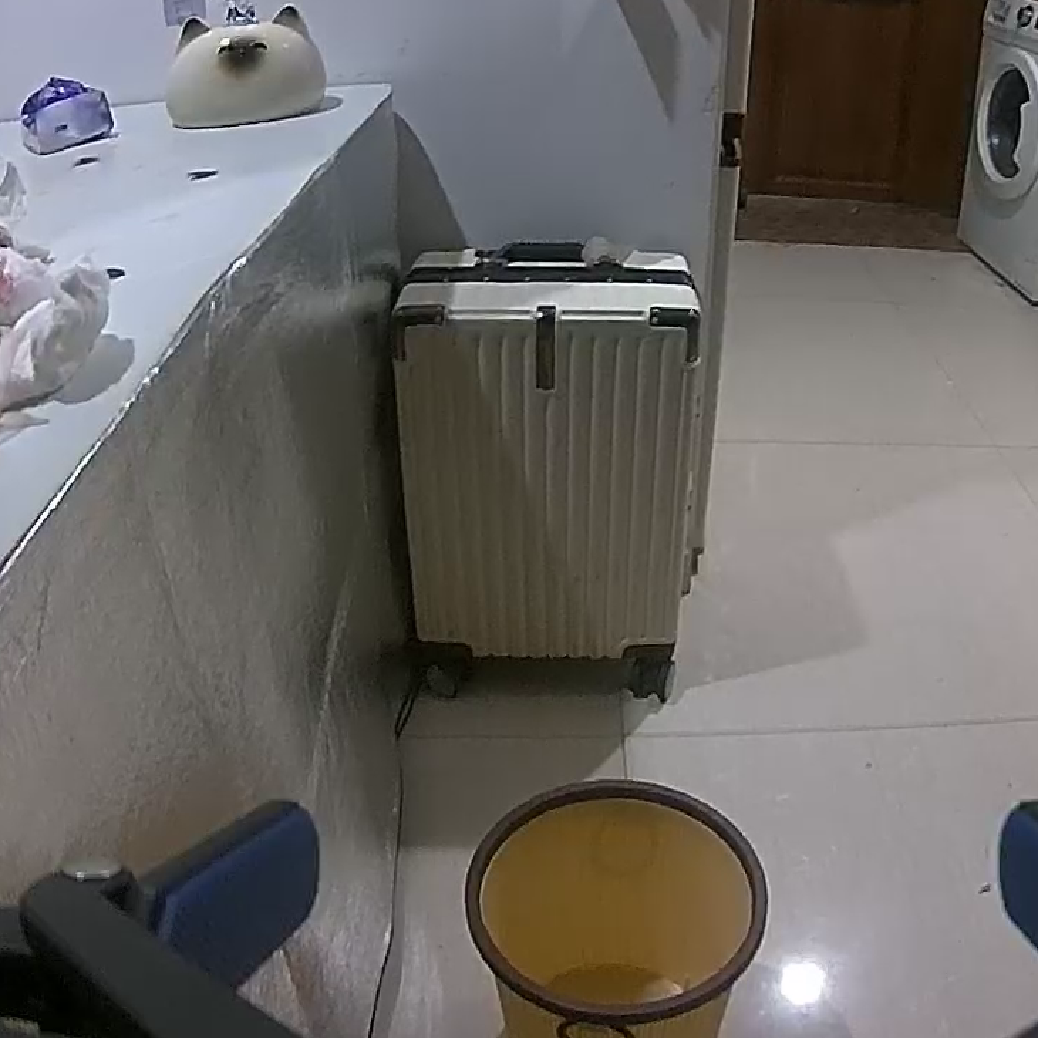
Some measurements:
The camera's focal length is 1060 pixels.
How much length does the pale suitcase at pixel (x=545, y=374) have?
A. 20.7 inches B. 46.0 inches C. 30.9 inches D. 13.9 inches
A
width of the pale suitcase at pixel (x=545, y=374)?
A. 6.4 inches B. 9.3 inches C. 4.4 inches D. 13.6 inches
D
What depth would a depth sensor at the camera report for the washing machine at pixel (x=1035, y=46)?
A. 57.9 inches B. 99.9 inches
B
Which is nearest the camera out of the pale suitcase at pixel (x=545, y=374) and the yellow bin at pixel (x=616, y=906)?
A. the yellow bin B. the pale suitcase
A
